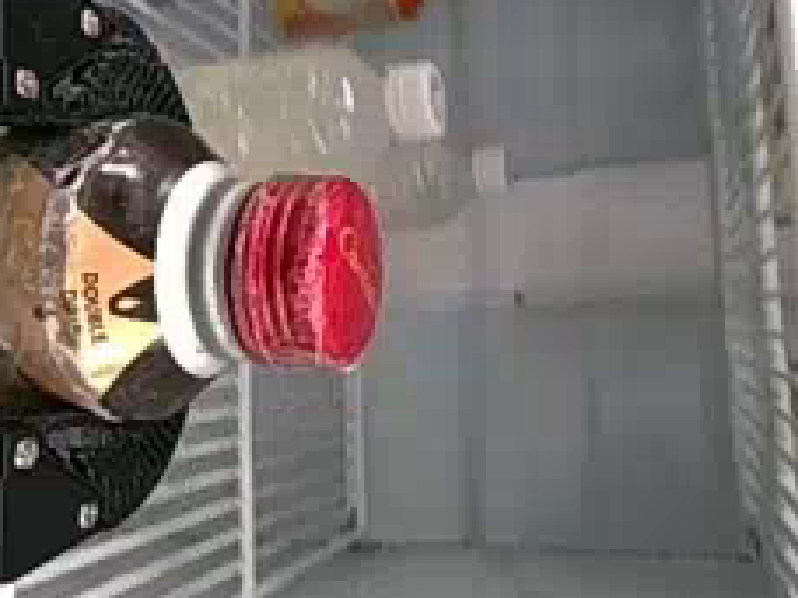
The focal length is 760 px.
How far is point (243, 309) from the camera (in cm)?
14.7
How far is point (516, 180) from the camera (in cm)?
58.2
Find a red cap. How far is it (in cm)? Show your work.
Location: (306, 271)
Endpoints: (306, 176), (306, 361)
Apparent size = 361 − 176 = 185 px
Actual size ≈ 3.6 cm
Depth = focal length × actual size / apparent size = 760 × 3.6 / 185 = 14.8 cm
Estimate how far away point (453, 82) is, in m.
0.615
